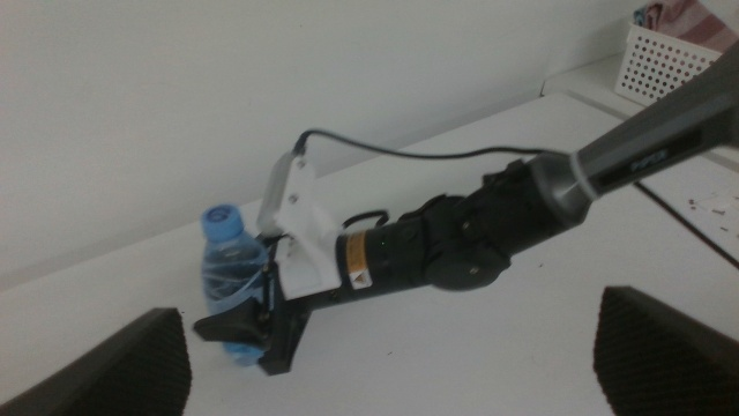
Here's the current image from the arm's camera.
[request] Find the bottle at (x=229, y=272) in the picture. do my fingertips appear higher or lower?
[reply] lower
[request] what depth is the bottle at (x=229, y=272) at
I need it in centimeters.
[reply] 41.9 centimetres
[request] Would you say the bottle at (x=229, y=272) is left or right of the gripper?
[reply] left
